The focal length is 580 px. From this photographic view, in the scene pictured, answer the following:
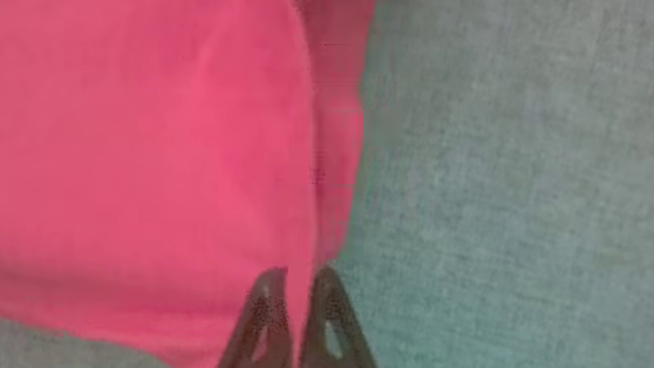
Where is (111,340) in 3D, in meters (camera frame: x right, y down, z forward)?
(-0.050, 0.036, 0.127)

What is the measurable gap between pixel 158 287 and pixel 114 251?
0.013 m

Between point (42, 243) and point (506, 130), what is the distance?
0.108 meters

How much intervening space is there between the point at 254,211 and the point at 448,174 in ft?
0.151

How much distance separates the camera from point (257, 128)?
0.408 feet

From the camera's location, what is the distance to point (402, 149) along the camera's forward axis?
0.136m

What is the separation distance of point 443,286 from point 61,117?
0.314 ft

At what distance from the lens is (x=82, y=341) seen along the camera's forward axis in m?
0.133

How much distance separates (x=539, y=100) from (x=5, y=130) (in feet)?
0.404

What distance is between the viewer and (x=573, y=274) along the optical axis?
13.3 centimetres

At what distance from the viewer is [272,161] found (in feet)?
0.398

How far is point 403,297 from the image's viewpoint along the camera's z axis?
0.133 meters

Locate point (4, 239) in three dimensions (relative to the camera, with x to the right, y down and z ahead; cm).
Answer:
(-7.3, 1.2, 12.4)

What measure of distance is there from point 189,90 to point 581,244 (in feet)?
0.313

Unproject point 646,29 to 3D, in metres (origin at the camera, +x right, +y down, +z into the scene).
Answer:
(0.074, -0.035, 0.141)

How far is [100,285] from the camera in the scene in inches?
4.89

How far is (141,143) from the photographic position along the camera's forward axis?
0.129 meters

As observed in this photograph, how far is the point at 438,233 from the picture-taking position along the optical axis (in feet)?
0.440
